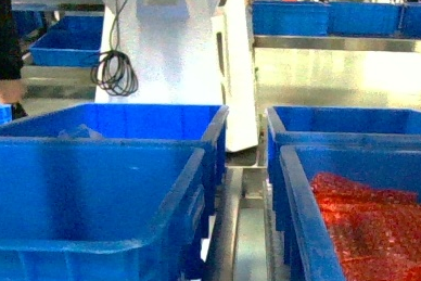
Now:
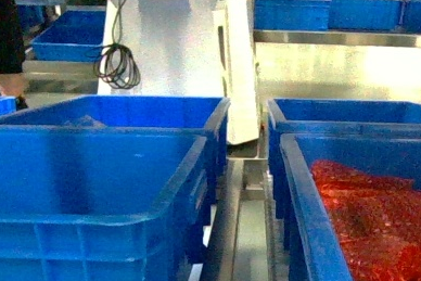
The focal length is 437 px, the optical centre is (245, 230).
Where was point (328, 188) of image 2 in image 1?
[329, 202]
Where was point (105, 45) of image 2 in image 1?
[103, 51]
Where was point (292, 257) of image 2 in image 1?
[292, 272]
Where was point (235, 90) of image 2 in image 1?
[234, 97]
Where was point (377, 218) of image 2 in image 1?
[380, 234]
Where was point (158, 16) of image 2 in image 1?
[157, 22]
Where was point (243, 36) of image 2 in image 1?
[242, 41]
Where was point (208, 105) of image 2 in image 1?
[207, 114]
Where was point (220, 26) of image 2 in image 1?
[219, 32]
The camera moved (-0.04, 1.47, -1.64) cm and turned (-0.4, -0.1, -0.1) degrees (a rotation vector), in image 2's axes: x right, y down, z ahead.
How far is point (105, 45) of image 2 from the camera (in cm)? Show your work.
Same point in image 1: (103, 51)
Lens distortion: small
Corrected for the turn = (103, 51) rotated by (0.4, 0.1, 0.1) degrees = (104, 47)
Disparity in y = 47 − 45 = 2 px, too small to triangulate
Estimated depth ≈ 132.0 cm
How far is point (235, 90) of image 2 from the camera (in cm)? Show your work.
Same point in image 1: (234, 97)
Lens distortion: small
Corrected for the turn = (234, 97) rotated by (0.4, 0.1, 0.1) degrees = (235, 94)
Disparity in y = 94 − 90 = 4 px, too small to triangulate
Estimated depth ≈ 137.8 cm
